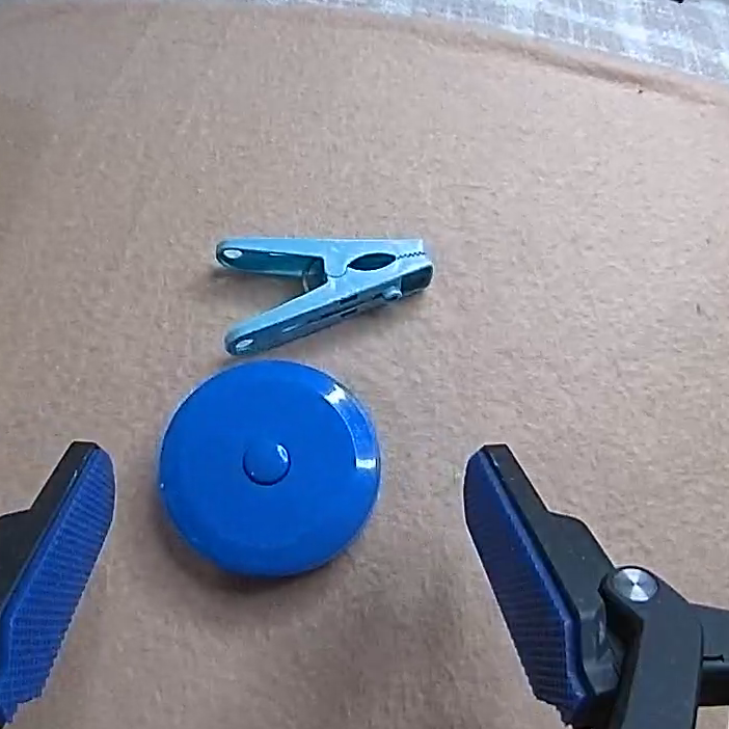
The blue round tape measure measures 0.049 metres across.
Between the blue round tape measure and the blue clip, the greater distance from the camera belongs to the blue clip.
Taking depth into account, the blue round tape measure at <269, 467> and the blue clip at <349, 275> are 0.052 metres apart.
